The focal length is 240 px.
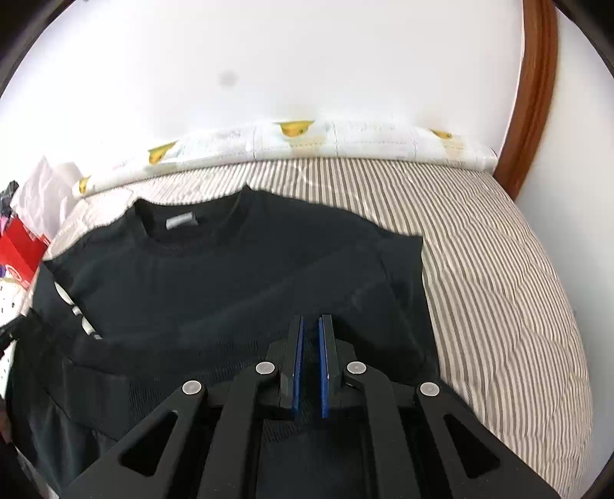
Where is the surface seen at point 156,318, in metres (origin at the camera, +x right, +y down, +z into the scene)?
(-0.126, 0.046, 0.162)

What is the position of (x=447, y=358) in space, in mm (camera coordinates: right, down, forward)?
(111, 77, 158)

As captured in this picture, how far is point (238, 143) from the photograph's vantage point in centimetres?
32.7

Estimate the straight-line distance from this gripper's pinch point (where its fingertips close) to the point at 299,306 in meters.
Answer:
0.025

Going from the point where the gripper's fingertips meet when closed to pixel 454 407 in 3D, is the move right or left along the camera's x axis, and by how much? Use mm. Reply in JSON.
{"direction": "right", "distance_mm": 43}

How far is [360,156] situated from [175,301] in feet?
1.036

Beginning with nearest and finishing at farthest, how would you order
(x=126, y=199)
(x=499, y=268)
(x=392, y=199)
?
(x=499, y=268) → (x=392, y=199) → (x=126, y=199)

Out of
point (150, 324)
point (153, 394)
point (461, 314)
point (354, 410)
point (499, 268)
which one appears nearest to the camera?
point (354, 410)

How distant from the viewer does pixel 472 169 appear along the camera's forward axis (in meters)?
0.336

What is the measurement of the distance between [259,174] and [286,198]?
110 mm

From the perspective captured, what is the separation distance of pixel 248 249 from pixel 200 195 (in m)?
0.157

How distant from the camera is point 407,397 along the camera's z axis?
6.6 centimetres

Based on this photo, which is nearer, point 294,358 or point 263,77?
point 294,358

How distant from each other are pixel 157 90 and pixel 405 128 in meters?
0.435

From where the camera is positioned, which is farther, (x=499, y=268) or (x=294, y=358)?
(x=499, y=268)

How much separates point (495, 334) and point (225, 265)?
256mm

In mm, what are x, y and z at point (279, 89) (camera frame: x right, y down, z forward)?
(-48, -275, 303)

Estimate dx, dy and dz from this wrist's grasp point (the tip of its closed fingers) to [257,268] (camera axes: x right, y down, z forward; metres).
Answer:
(-0.044, -0.032, 0.061)

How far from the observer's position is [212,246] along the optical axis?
0.703 ft

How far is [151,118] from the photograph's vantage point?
307 mm

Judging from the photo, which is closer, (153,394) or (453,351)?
(153,394)

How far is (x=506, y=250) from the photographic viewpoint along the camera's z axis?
225mm

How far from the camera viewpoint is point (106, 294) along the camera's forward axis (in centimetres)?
17.8

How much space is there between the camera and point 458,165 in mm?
329

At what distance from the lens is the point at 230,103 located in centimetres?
31.5

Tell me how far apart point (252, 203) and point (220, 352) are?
0.150 m

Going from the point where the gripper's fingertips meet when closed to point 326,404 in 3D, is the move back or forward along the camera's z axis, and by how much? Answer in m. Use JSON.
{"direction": "back", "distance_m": 0.064}
